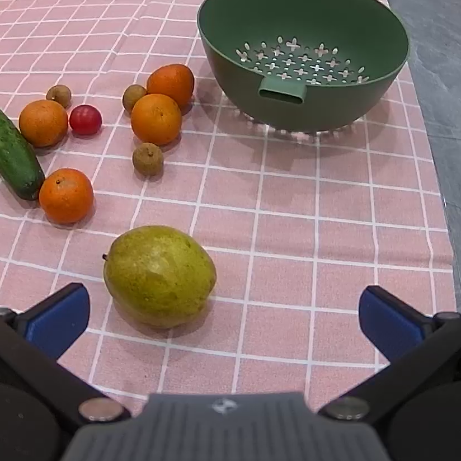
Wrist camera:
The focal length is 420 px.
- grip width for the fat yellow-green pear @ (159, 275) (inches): 2.7
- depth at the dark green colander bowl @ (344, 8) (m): 0.411
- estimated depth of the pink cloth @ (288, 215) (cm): 32.6
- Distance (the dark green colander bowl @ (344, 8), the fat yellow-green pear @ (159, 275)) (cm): 34.4
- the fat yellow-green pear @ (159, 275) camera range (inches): 9.2
